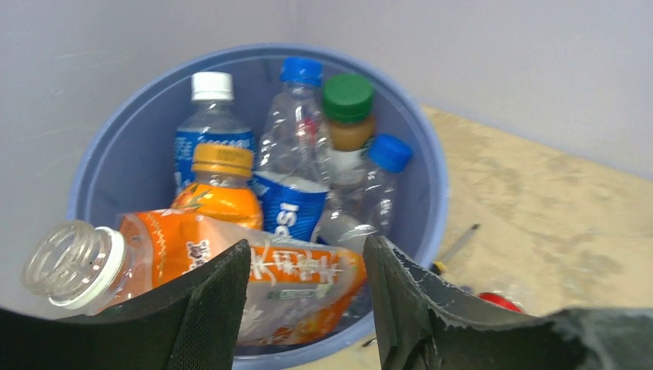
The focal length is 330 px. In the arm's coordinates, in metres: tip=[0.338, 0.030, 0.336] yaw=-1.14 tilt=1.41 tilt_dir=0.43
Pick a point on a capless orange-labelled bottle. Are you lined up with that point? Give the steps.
Capless orange-labelled bottle: at (300, 269)
Where the gripper would land if lowered straight down: (314, 278)
Offset right in the picture ≈ -0.008 m
Offset up in the picture ≈ 0.002 m
Picture right, in the arm's axes = (cos(yaw), sin(yaw)) = (cos(-1.14), sin(-1.14)) = (0.418, -0.909)
Picture up, in the arm's axes = (-sin(yaw), cos(yaw)) = (0.909, 0.418)
Move = offset right × picture right + offset up × picture up = -0.008 × (0.418, -0.909) + 0.002 × (0.909, 0.418) = (-0.002, 0.008) m
Target = tip + move = (0.338, 0.030) + (-0.002, 0.008) = (0.336, 0.038) m
Length of the move = √((-0.002)² + 0.008²) = 0.008 m
Lined up (within 0.02 m)? 0.008 < 0.02, so yes
